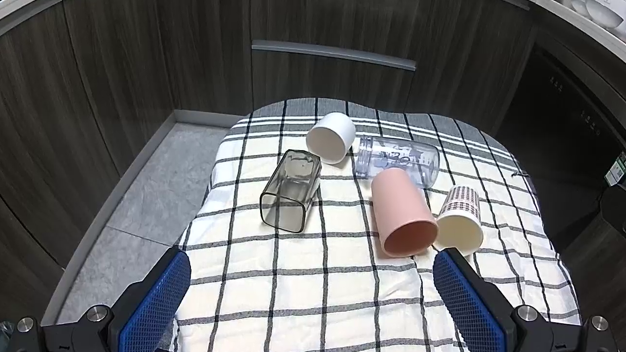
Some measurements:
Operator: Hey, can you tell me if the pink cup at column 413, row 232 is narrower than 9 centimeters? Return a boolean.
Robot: True
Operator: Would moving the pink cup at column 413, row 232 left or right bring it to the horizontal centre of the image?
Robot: left
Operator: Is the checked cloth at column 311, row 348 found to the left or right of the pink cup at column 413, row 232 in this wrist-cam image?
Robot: left
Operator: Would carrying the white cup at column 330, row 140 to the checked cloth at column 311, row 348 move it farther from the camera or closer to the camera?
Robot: closer
